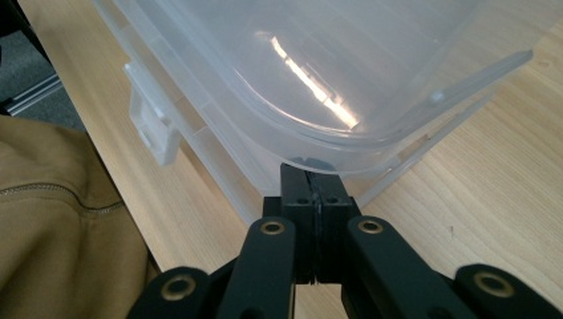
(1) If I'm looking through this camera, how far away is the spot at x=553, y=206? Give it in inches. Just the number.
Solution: 9.5
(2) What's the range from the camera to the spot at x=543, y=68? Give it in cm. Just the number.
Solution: 28.9
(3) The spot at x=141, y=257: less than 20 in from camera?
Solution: yes
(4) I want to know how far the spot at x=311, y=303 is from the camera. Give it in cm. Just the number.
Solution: 23.1
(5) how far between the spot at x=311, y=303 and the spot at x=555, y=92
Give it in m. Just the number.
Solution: 0.305
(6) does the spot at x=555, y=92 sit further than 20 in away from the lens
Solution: no
